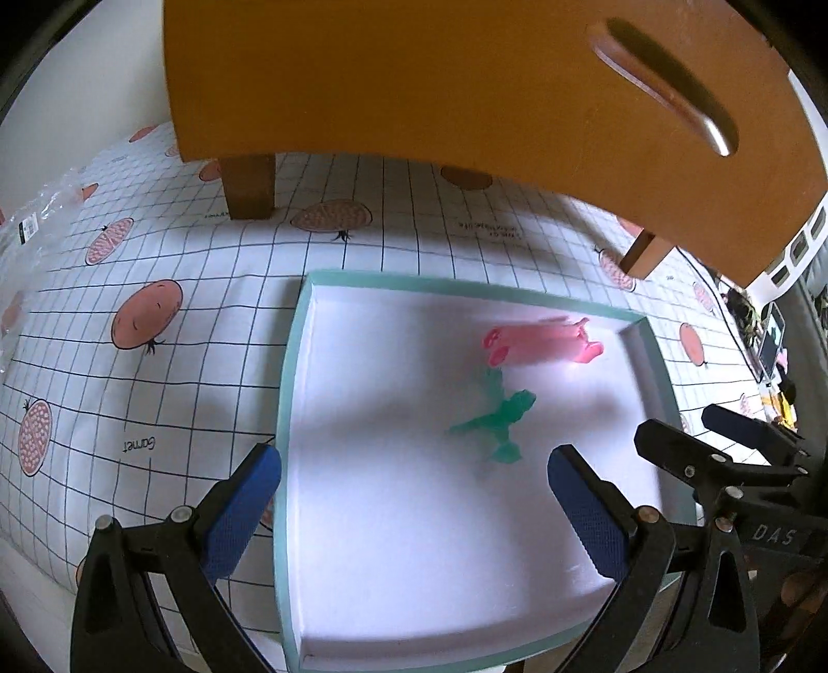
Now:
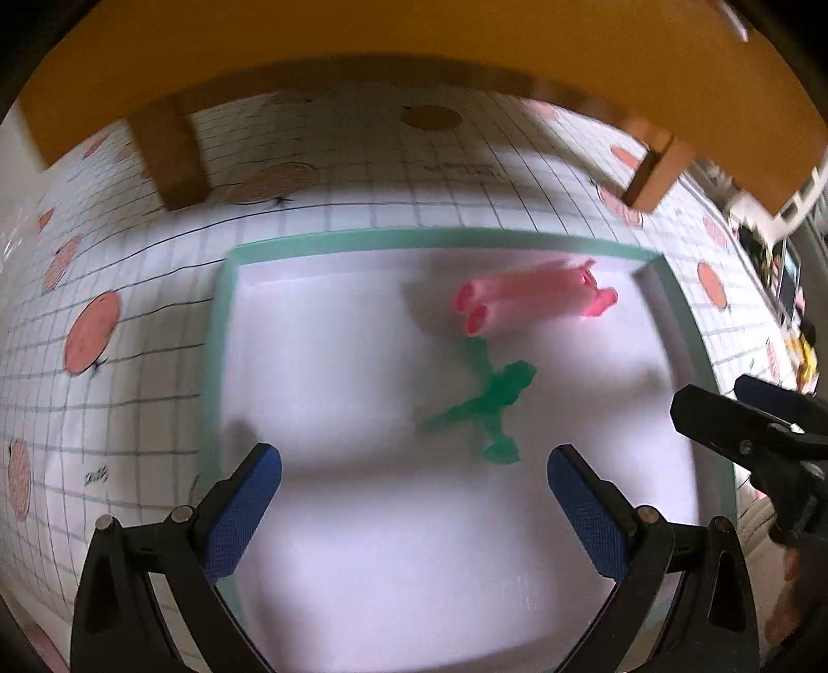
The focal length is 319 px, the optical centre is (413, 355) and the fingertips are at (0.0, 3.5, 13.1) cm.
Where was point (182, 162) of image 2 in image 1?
[257, 182]
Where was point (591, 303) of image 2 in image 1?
[581, 352]
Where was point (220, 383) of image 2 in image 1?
[294, 379]
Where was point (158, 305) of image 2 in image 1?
[224, 303]
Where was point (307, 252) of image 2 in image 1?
[367, 285]
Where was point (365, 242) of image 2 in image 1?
[415, 285]
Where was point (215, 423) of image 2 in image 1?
[289, 410]
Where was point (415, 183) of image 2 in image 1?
[452, 237]
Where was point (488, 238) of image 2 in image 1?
[506, 294]
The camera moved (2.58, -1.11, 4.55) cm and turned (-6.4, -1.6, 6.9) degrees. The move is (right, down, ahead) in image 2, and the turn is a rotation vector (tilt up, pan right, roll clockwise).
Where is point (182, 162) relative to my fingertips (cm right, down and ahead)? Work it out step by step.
In image 1: (257, 182)
Lens distortion: too large to triangulate
Estimated depth ~ 14.9 cm
Right of the camera ~ -16.3 cm
Down from the camera ~ -13.7 cm
Offset = (right, down, depth) - fingertips = (-16.3, -13.7, 14.9) - (0.0, 3.5, 13.1) = (-16.3, -17.2, 1.8) cm
Between the fingers? no
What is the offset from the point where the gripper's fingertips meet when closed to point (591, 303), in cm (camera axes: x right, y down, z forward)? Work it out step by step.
In image 1: (581, 352)
Lens distortion: too large to triangulate
Estimated depth ~ 15.9 cm
Right of the camera ~ 10.1 cm
Down from the camera ~ -3.0 cm
Offset = (right, down, depth) - fingertips = (10.1, -3.0, 15.9) - (0.0, 3.5, 13.1) = (10.1, -6.5, 2.8) cm
Between the fingers? no
